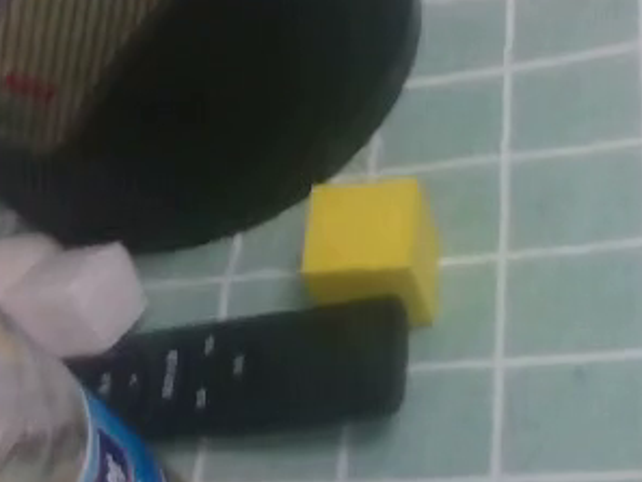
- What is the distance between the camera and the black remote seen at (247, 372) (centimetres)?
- about 43.4 centimetres
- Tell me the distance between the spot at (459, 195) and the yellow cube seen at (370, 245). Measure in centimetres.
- about 6.3 centimetres
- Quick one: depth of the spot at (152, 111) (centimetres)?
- about 44.8 centimetres
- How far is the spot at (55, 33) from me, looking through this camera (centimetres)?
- about 42.1 centimetres
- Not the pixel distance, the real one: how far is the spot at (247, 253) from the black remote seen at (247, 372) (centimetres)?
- about 6.8 centimetres
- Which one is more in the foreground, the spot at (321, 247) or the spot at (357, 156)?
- the spot at (321, 247)
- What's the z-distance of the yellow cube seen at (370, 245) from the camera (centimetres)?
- about 42.2 centimetres
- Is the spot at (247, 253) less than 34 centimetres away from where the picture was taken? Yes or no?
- no
